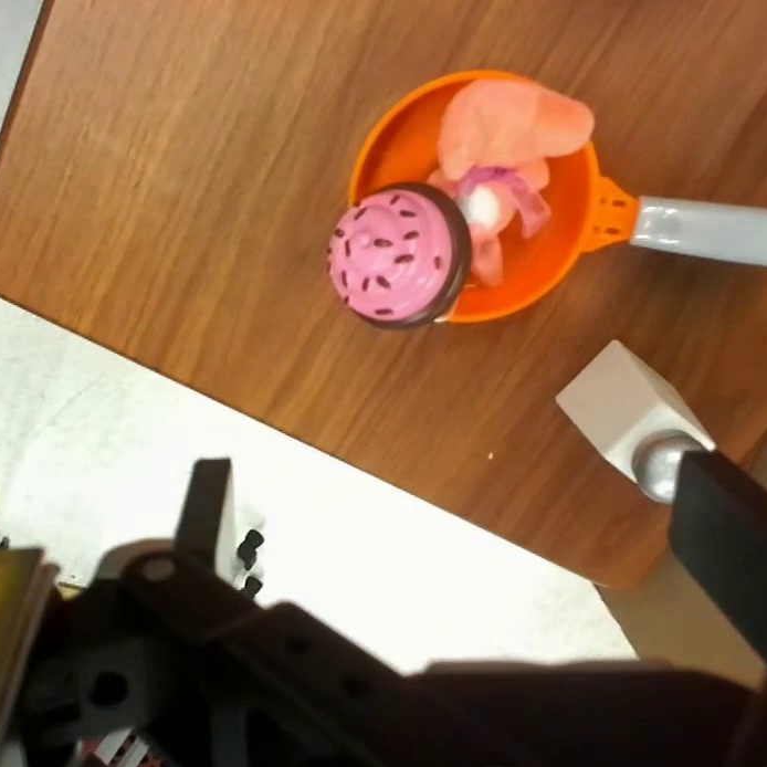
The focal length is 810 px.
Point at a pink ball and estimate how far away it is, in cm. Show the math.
Pixel: (391, 256)
Endpoints: (329, 269), (470, 243)
Size in pixels = sqrt((470 - 329)^2 + (269 - 243)^2) = 143 px
True size: about 4.6 cm
Distance from the camera = focal length * true size / size in pixels = 810 * 4.6 / 143 = 26.1 cm
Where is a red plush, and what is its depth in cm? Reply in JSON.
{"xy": [504, 123], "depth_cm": 26.2}
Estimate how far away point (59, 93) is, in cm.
31.2
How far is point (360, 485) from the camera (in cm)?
121.1
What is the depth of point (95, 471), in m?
1.25
